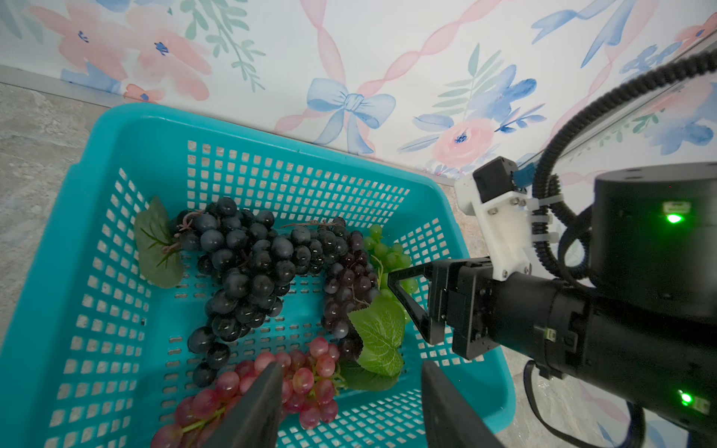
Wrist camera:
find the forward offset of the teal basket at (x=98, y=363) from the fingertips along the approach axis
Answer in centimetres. 3.7
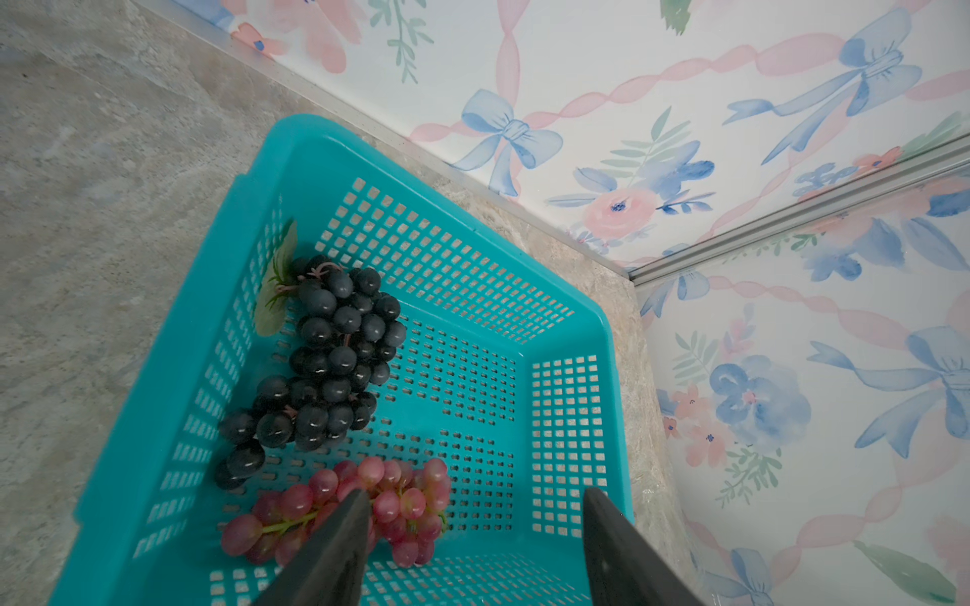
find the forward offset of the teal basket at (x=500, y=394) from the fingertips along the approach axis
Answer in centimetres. 23.7
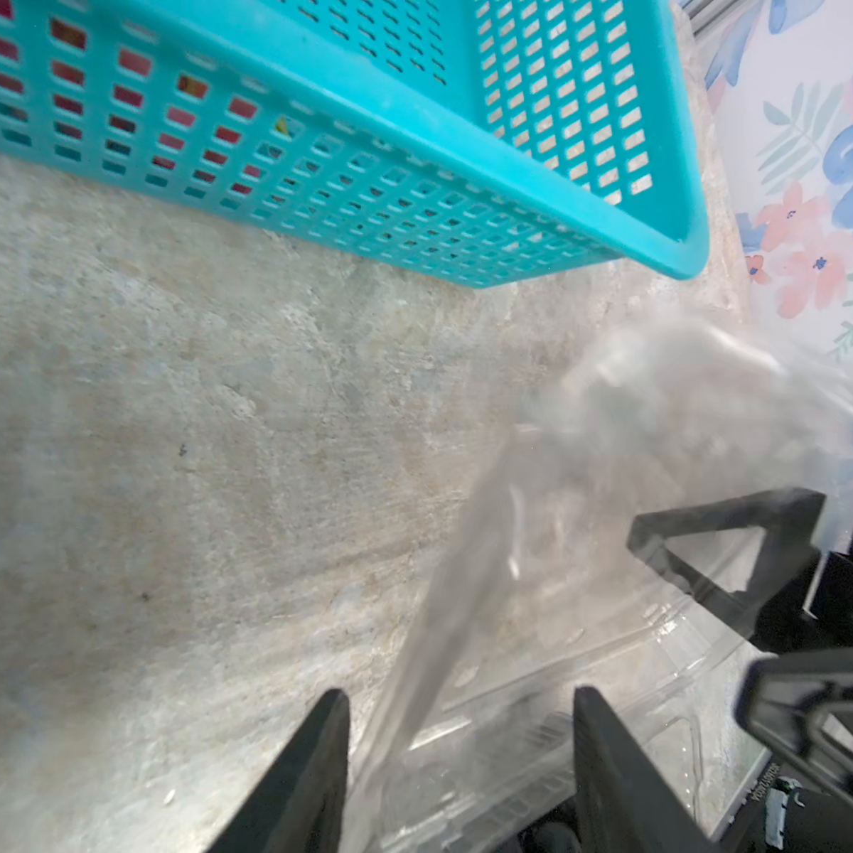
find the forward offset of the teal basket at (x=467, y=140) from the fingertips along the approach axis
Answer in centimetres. 6.6
